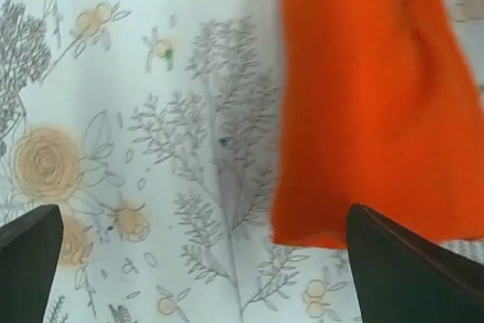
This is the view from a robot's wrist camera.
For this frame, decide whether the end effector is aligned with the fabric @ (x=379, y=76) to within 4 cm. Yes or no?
no
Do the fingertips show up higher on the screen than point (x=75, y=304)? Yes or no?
yes
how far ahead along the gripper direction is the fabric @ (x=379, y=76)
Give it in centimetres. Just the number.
4.4
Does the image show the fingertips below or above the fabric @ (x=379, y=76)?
below
